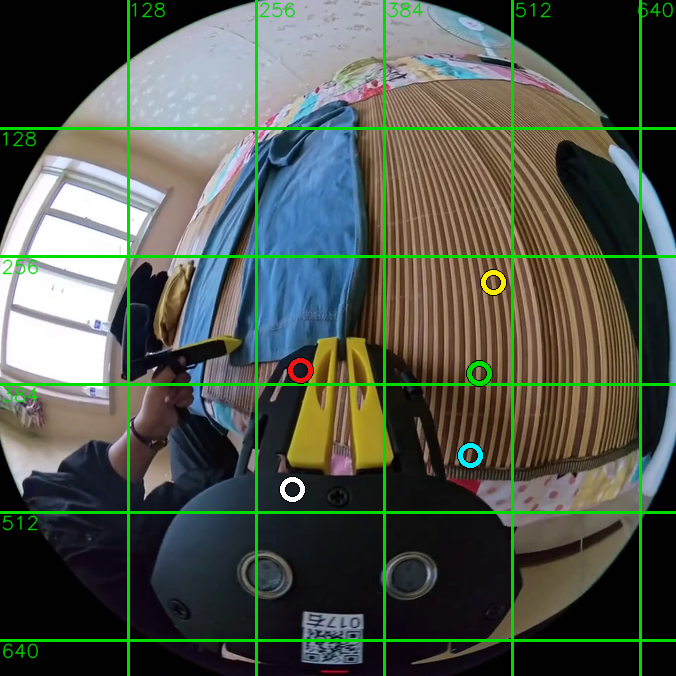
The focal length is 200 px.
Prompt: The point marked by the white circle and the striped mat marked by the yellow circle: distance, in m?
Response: 0.164 m.

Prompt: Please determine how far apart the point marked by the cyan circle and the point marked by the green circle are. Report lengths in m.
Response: 0.055 m.

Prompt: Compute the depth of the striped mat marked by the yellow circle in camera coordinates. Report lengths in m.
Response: 0.112 m.

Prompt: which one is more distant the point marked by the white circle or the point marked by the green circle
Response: The point marked by the green circle.

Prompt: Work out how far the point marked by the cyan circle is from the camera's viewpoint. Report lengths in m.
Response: 0.102 m.

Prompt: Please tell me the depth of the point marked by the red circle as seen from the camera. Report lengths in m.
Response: 0.095 m.

